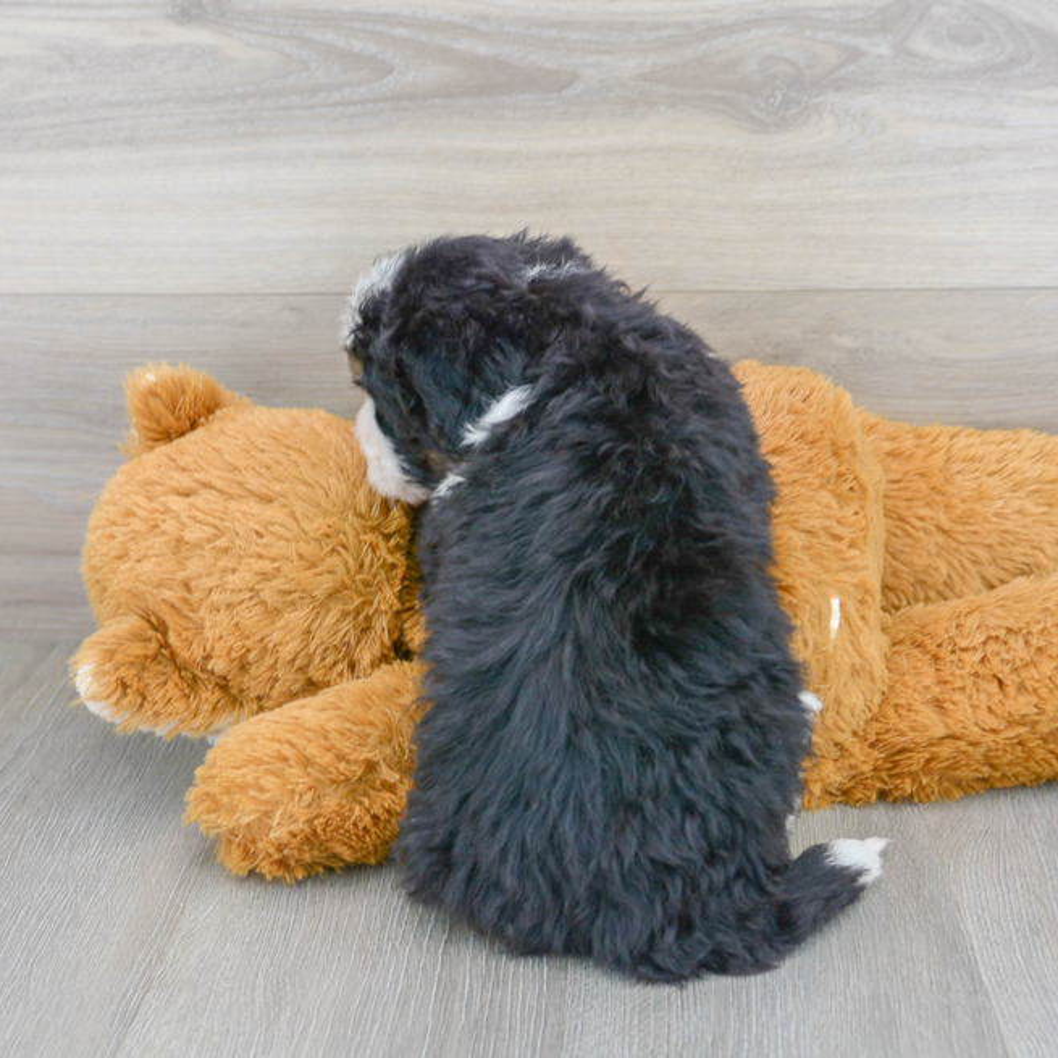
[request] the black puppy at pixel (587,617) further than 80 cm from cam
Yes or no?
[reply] No
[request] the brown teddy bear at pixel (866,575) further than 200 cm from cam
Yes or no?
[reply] No
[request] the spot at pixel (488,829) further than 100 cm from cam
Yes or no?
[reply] No
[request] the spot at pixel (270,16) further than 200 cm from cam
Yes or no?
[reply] No
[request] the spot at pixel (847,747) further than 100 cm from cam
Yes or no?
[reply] No
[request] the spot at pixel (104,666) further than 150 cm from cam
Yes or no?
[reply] No
